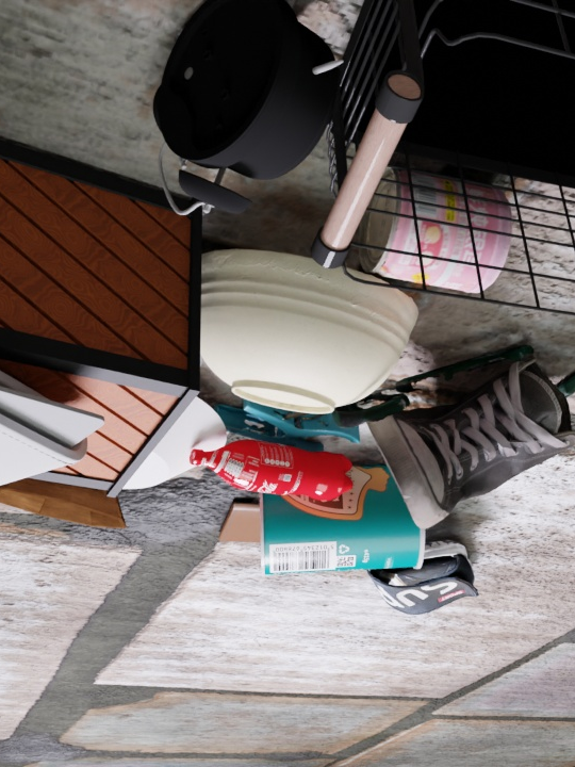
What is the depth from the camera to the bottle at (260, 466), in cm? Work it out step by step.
Edge pixels: (189, 456), (352, 482)
Real size across the view ≈ 13.7 cm
Size in the image = √((352 - 189)² + (482 - 456)²) = 165 px
Focal length ≈ 980 px
Distance from the camera = focal length × real size / size in the image = 980 × 13.7 / 165 = 81.4 cm
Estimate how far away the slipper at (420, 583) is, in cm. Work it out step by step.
Edge pixels: (380, 594), (470, 563)
Real size across the view ≈ 10.3 cm
Size in the image = √((470 - 380)² + (594 - 563)²) = 95 px
Distance from the camera = focal length × real size / size in the image = 980 × 10.3 / 95 = 106.3 cm
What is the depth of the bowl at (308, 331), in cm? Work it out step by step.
Edge pixels: (199, 319), (418, 319)
Real size across the view ≈ 14.1 cm
Size in the image = 418 - 199 = 219 px
Distance from the camera = focal length × real size / size in the image = 980 × 14.1 / 219 = 63.1 cm
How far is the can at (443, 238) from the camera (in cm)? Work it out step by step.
Edge pixels: (366, 217), (511, 246)
Real size across the view ≈ 9.0 cm
Size in the image = √((511 - 366)² + (246 - 217)²) = 148 px
Distance from the camera = focal length × real size / size in the image = 980 × 9.0 / 148 = 59.6 cm
